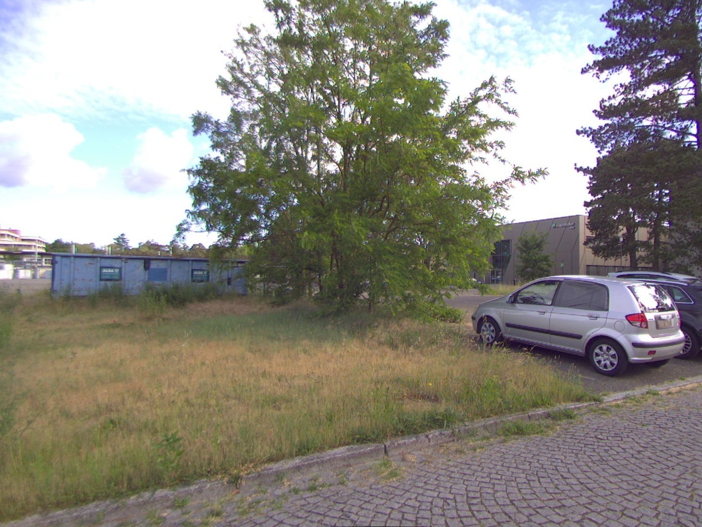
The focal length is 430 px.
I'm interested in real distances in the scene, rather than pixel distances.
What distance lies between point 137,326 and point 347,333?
5.07 metres

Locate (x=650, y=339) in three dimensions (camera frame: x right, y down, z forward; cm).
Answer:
(454, 111, 624)

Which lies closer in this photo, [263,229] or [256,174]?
[256,174]

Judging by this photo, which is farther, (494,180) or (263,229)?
(263,229)

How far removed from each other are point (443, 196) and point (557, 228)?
60.5m

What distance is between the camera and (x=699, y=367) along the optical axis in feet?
22.5

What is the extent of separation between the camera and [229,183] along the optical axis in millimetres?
11030

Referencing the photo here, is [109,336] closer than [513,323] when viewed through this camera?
No

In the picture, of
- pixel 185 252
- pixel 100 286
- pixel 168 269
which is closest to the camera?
pixel 100 286

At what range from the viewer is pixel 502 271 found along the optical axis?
236ft

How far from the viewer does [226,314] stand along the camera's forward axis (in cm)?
1080

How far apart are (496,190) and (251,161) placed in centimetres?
591

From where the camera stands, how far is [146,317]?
11399mm

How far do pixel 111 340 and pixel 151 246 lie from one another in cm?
1081

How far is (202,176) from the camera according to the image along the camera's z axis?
43.7 ft

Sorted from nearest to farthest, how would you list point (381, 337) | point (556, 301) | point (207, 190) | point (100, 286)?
1. point (556, 301)
2. point (381, 337)
3. point (207, 190)
4. point (100, 286)

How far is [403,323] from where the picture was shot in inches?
353

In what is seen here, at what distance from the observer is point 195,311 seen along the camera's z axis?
12489mm

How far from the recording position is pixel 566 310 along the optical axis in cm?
708

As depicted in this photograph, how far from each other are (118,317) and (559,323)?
10.4m

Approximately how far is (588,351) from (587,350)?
76mm

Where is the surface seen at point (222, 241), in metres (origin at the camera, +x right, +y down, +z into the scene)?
(-4.00, -0.67, 13.81)

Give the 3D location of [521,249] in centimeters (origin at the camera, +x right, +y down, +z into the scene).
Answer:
(2147, -169, 5312)
